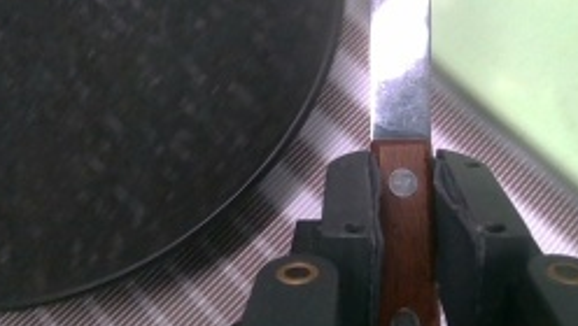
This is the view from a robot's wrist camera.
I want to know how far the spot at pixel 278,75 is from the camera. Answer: roughly 16.4 cm
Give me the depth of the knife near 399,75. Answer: roughly 9.7 cm
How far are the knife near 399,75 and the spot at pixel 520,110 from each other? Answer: roughly 8.8 cm
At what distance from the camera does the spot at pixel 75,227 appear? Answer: roughly 15.9 cm
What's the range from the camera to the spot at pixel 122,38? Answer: roughly 18.8 cm
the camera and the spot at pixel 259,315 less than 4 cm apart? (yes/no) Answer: no
